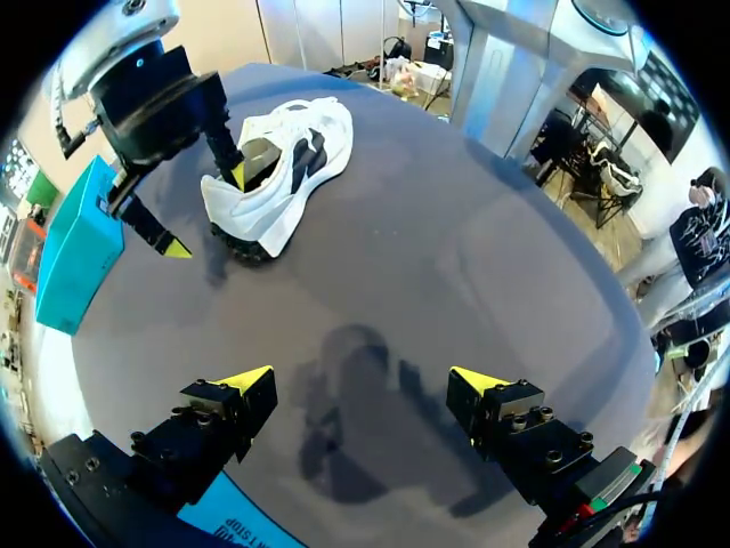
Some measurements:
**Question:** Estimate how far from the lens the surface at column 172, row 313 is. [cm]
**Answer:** The depth is 25.4 cm.

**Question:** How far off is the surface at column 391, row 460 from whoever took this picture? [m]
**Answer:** I'd say 0.198 m.

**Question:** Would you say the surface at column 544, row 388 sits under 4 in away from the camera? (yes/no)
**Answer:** No.

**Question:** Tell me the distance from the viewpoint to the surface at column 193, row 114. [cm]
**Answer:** I'd say 11.5 cm.

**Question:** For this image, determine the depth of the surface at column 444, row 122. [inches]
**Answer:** It's roughly 15.1 in from the lens.

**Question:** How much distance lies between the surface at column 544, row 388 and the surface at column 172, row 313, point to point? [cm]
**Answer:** 49.9 cm

